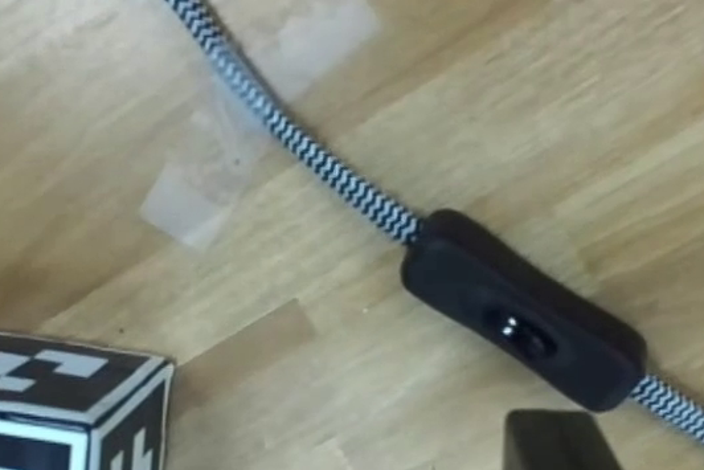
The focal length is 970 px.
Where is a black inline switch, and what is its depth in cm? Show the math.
Position in the image: (469, 277)
Edges: (416, 239), (636, 385)
Size in pixels = √((636 - 416)² + (385 - 239)²) = 264 px
True size ≈ 5.8 cm
Depth = focal length × true size / size in pixels = 970 × 5.8 / 264 = 21.3 cm
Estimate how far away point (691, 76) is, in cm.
21.3
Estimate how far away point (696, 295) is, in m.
0.224
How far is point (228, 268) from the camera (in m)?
0.229
